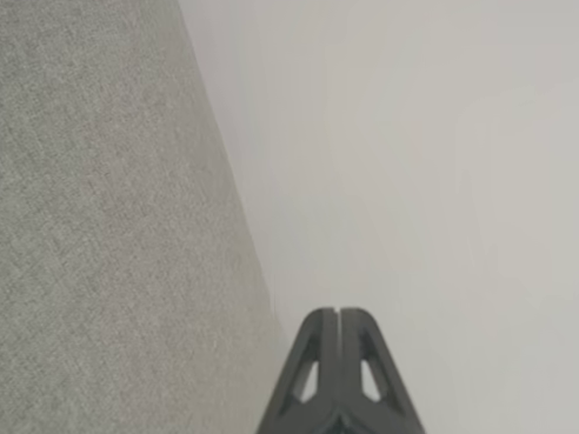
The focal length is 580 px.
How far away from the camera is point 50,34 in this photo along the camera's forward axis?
0.803 ft

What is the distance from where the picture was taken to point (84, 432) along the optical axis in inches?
8.91

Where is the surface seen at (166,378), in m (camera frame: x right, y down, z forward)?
(-0.059, 0.079, 0.285)

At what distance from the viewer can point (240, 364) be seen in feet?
1.220

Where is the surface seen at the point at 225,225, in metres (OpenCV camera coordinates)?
(-0.042, 0.006, 0.390)

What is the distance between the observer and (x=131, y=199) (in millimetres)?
281

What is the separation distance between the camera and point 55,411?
8.43 inches

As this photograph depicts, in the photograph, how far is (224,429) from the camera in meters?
0.333

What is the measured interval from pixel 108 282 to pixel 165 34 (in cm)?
18.0

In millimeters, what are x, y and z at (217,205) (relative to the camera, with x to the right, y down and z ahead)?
(-46, -7, 384)

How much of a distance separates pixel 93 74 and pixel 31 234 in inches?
3.56

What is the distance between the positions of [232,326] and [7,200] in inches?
7.39

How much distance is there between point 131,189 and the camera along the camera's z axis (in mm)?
283

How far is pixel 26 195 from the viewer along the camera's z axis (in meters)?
0.215

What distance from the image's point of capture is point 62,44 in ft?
0.833
